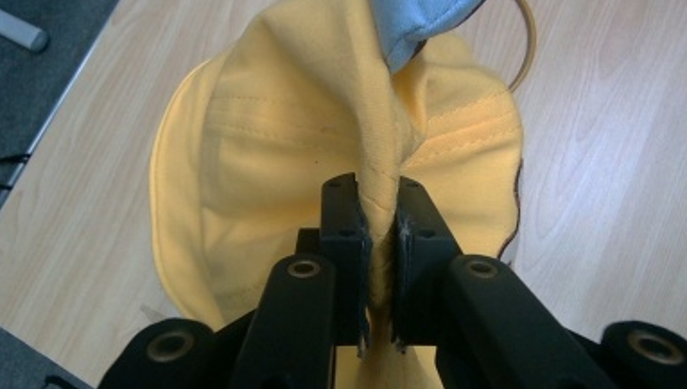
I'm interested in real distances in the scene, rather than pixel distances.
A straight line from point x=677, y=147 to point x=582, y=13 would be 0.139 m long.
Comparing how far point x=625, y=302 and point x=18, y=167 are from the camera, the nearer is point x=625, y=302.
The estimated depth of point x=582, y=13 from the camera is 0.347 m.
The distance of point x=567, y=25 from point x=13, y=375 is about 1.379 m.
The estimated depth of point x=589, y=169 from the camera is 0.319 m.
In this image, the depth of point x=567, y=25 is roughly 0.346 m.
Point x=13, y=375 has a depth from the camera of 0.981 m.
